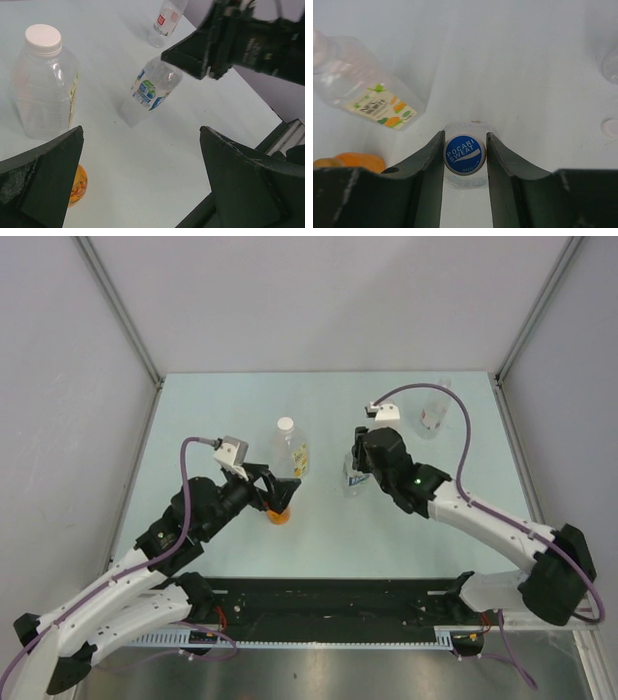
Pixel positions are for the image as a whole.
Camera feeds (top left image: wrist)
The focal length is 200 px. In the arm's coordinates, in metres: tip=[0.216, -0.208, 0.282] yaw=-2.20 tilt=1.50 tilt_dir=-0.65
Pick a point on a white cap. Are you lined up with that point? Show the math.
White cap: pixel (43, 38)
Where the gripper would land, going straight down: (94, 198)
Gap right in the image ≈ -0.104 m
Gap up in the image ≈ 0.126 m
Image right, in the arm's axes = (cos(yaw), sin(yaw)) = (cos(-2.20), sin(-2.20)) = (-0.589, -0.808)
Image up, in the arm's axes = (-sin(yaw), cos(yaw)) = (0.808, -0.589)
Move = gap right · image right + gap up · image up = -0.104 · (-0.589, -0.808) + 0.126 · (0.808, -0.589) = (0.163, 0.010) m
Target = tip + move = (0.216, -0.208) + (0.163, 0.010) = (0.379, -0.198) m
Distance to move = √(0.163² + 0.010²) = 0.163 m
Lined up (within 0.02 m)? 0.163 ≥ 0.02, so no
